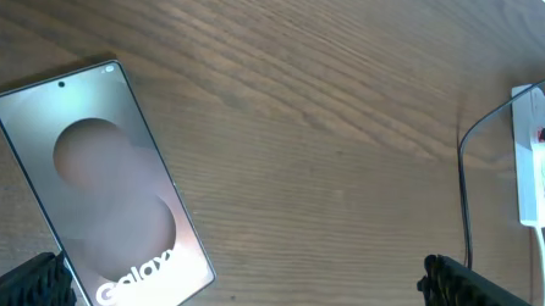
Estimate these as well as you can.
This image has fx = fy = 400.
Ranking pixel (359,107) and pixel (109,283) by distance from the camera, which comes out farther? Answer in JSON. Answer: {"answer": "pixel (359,107)"}
Ranking pixel (403,151) and pixel (486,55) by distance from the camera, which comes out farther? Answer in JSON. Answer: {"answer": "pixel (486,55)"}
Ranking pixel (269,49) and pixel (445,254) by distance from the camera, which comes out farther? Answer in JSON. Answer: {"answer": "pixel (445,254)"}
Depth to pixel (194,216), please. Use centimeters. Roughly is fine. Answer in JSON. Answer: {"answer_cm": 28}
Q: distance between pixel (486,55) and pixel (359,107)? Use centimeters. Roughly is fine. Answer in JSON. Answer: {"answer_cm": 31}
Length of the straight line joining pixel (194,216) and pixel (403,151)? Use centimeters. Roughly is fine. Answer in JSON. Answer: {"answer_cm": 26}
What is the Euclidean distance between pixel (269,49) and pixel (445,254)? Use centimeters. Roughly is fine. Answer in JSON. Answer: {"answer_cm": 31}
